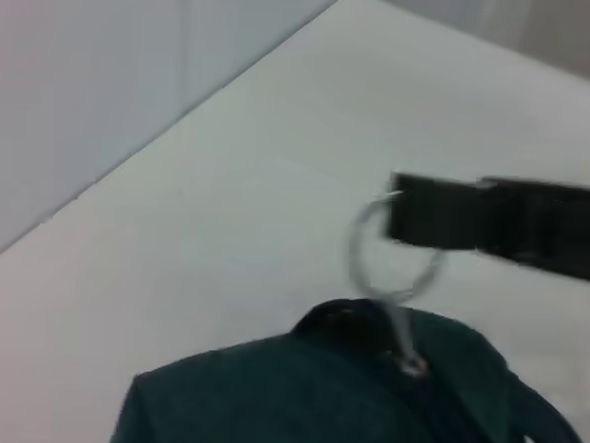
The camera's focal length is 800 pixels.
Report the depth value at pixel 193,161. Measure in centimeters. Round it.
Approximately 56 centimeters
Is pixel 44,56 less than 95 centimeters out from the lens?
Yes
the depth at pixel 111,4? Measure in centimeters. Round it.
Approximately 45 centimeters
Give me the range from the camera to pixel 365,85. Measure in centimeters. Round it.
Approximately 64 centimeters
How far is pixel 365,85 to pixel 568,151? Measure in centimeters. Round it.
Approximately 16 centimeters
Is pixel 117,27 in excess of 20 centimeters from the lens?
Yes
